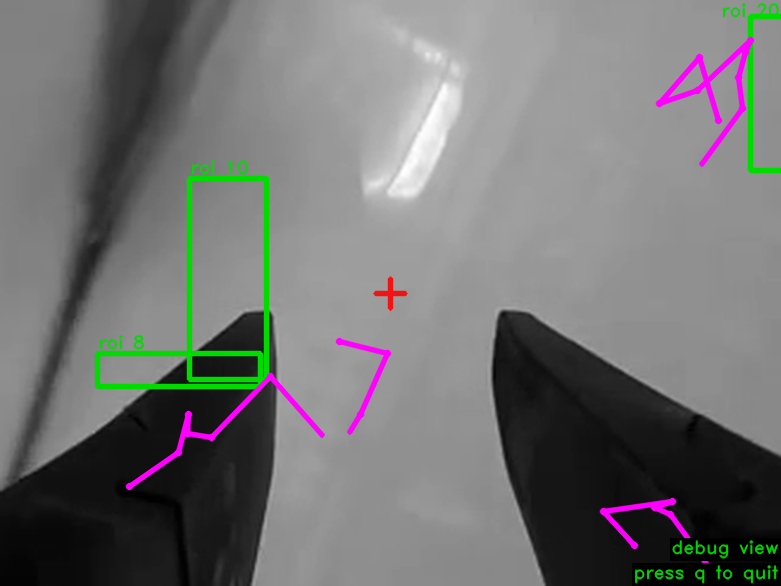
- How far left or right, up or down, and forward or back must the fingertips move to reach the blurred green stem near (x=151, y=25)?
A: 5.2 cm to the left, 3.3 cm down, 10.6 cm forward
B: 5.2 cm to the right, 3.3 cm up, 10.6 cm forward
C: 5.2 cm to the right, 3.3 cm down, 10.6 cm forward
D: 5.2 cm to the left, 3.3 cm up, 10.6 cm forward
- D
